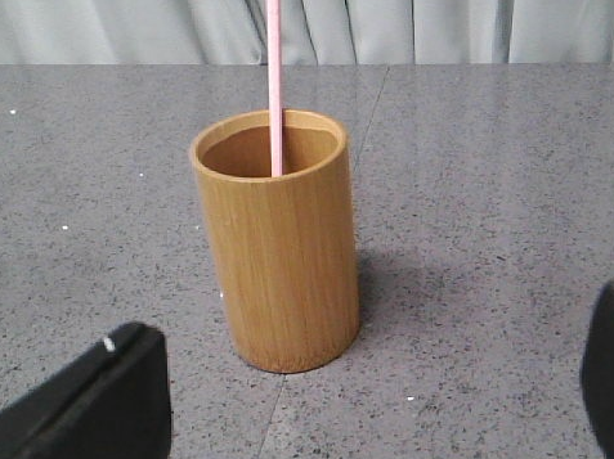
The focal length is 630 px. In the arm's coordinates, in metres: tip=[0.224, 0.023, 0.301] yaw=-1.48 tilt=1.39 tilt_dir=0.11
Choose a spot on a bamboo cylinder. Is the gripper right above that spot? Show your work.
Bamboo cylinder: at (281, 230)
Going straight down, the gripper lands: below the image
Gap right in the image ≈ -0.052 m
Gap up in the image ≈ 0.170 m
Image right, in the arm's axes = (cos(yaw), sin(yaw)) = (cos(-1.48), sin(-1.48)) = (0.091, -0.996)
Image up, in the arm's axes = (-sin(yaw), cos(yaw)) = (0.996, 0.091)
Move = gap right × image right + gap up × image up = -0.052 × (0.091, -0.996) + 0.170 × (0.996, 0.091) = (0.165, 0.067) m
New position = tip + move = (0.224, 0.023) + (0.165, 0.067) = (0.389, 0.090) m
Distance to move = √(0.165² + 0.067²) = 0.178 m
Lined up (within 0.02 m)? 0.178 ≥ 0.02, so no
